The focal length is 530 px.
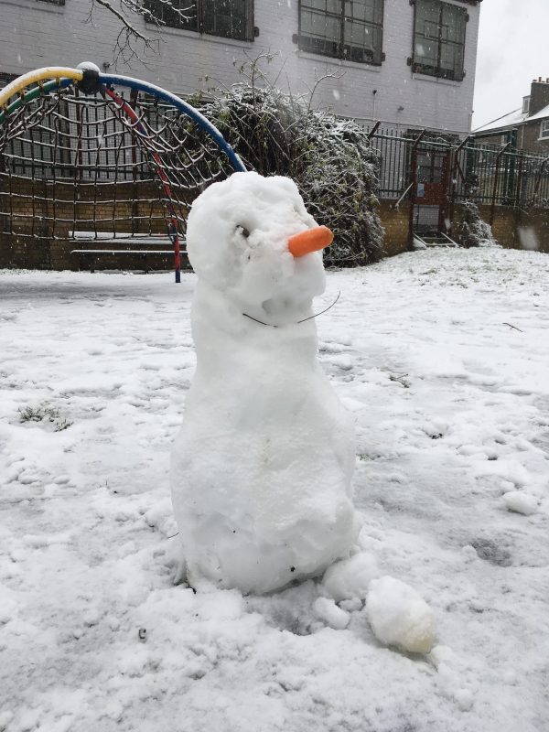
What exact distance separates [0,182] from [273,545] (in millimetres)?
8651

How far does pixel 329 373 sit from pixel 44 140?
362 inches

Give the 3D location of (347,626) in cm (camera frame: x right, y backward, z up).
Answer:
(17, -128, -62)

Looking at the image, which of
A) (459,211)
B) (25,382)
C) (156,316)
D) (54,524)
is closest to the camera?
(54,524)

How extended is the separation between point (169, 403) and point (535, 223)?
568 inches

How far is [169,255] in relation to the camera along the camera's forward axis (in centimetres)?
941

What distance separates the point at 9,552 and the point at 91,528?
237mm

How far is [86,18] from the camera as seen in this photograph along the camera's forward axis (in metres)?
11.2

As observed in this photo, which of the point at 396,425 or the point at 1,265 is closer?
the point at 396,425

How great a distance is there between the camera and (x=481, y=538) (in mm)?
1663

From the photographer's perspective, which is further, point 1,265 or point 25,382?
point 1,265

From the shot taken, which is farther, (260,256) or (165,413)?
(165,413)

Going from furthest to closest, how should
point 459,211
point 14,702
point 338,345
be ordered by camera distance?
point 459,211 > point 338,345 > point 14,702

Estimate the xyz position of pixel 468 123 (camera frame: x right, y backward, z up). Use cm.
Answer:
(587, -1614, 733)

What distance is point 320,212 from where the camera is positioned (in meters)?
9.23

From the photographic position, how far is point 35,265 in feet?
28.9

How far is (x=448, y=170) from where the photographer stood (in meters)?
13.3

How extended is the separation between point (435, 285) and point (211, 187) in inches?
259

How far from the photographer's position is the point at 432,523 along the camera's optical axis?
5.71 ft

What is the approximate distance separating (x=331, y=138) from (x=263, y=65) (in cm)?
482

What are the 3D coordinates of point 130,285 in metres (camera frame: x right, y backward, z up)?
(-2.03, -7.53, 1.13)

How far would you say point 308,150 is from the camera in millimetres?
9047

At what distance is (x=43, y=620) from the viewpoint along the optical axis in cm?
130
